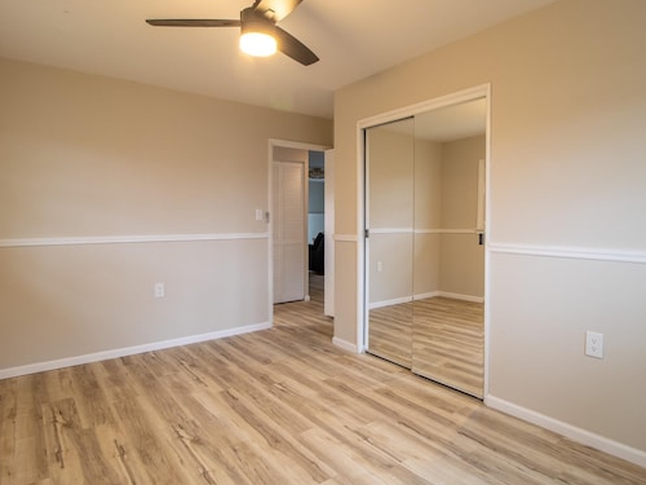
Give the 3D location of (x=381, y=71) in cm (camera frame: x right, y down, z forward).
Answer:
(47, -136, 307)

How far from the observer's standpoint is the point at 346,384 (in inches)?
108

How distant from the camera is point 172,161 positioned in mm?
3578

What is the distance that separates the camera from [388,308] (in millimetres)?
3591

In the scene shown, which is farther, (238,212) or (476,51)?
(238,212)

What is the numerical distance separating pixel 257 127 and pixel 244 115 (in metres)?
0.17

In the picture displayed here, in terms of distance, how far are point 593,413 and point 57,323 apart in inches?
143

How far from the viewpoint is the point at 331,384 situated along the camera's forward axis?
2.75 m

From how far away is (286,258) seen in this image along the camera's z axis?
5455 millimetres

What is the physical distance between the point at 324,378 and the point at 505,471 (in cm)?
136

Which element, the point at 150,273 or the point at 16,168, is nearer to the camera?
the point at 16,168

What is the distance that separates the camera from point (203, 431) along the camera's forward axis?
7.14ft

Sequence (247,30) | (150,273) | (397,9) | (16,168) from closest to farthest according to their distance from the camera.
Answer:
1. (247,30)
2. (397,9)
3. (16,168)
4. (150,273)

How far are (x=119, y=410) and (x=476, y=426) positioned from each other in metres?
2.11

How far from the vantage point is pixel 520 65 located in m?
2.19

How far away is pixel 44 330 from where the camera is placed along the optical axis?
3.06m

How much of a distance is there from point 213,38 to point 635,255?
8.73 feet

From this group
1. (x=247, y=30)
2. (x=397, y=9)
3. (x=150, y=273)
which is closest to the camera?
(x=247, y=30)

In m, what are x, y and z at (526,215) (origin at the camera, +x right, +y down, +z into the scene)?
(1.16, -0.16, 2.20)

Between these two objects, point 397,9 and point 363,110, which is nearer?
point 397,9

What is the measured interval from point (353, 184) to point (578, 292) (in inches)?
75.4

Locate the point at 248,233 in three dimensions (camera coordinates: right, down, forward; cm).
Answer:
(-77, -10, 405)

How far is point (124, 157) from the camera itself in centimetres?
335
